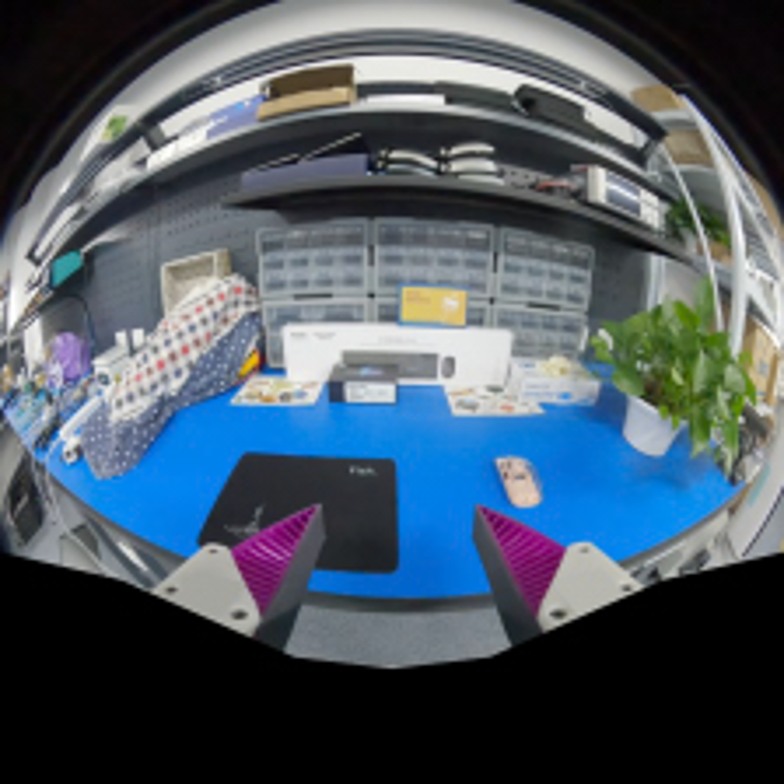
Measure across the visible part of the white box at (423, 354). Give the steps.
Actual span ≈ 53.7 cm
Edge pixels: (284, 350), (508, 357)
Apparent span = √((508 − 284)² + (357 − 350)²) = 224 px
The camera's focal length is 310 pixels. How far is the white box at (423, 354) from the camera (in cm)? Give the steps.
Distance = focal length × actual span ÷ apparent span = 310 × 53.7 ÷ 224 = 74.3 cm
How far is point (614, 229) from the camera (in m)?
0.504
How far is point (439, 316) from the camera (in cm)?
65.7
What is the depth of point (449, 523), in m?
0.365
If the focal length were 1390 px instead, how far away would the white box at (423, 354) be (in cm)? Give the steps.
Distance = focal length × actual span ÷ apparent span = 1390 × 53.7 ÷ 224 = 333.2 cm
